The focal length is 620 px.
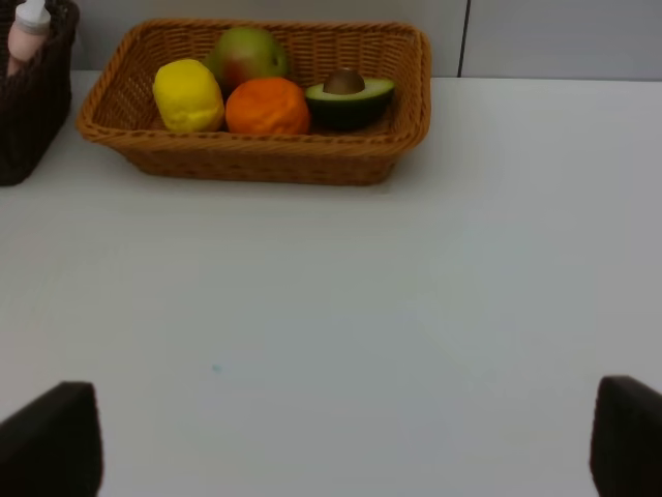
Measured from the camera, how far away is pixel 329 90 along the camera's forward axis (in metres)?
0.567

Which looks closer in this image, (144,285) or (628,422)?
(628,422)

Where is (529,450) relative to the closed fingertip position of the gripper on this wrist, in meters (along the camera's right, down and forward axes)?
(0.119, 0.092, 0.271)

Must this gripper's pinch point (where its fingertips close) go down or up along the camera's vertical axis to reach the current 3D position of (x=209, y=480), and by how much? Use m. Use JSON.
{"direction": "down", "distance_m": 0.109}

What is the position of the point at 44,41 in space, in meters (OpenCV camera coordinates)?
(-0.250, -0.185, 0.552)

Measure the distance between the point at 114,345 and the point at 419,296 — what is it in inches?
9.00

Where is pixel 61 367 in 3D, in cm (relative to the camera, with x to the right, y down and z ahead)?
(-19.0, 8.0, 44.6)

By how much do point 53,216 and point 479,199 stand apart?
373mm

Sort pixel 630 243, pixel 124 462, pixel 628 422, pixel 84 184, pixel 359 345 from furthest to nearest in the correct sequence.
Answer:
pixel 84 184 > pixel 630 243 > pixel 359 345 > pixel 124 462 > pixel 628 422

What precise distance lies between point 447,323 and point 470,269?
0.188 ft

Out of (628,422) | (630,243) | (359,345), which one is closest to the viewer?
(628,422)

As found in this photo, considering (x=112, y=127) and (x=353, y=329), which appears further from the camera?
(x=112, y=127)

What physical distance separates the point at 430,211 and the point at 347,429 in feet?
0.704

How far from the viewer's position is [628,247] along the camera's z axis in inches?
19.68

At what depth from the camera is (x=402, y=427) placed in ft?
1.326

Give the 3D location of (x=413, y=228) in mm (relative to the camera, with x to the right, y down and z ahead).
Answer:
(70, -21, 526)

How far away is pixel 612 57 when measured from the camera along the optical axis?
0.642 m

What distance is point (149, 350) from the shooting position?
1.484ft

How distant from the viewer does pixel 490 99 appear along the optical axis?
645 millimetres

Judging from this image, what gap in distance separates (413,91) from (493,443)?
31.0 cm

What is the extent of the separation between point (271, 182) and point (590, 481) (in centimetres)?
34.9

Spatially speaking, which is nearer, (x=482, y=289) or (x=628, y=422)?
(x=628, y=422)

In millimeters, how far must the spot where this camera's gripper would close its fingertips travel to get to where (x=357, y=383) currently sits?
313

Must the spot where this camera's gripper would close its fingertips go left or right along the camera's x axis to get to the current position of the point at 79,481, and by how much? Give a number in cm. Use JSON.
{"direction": "left", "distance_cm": 4.8}

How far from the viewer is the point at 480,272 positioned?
19.26 inches

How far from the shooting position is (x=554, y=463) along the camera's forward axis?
1.260ft

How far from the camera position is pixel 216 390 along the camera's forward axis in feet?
1.402
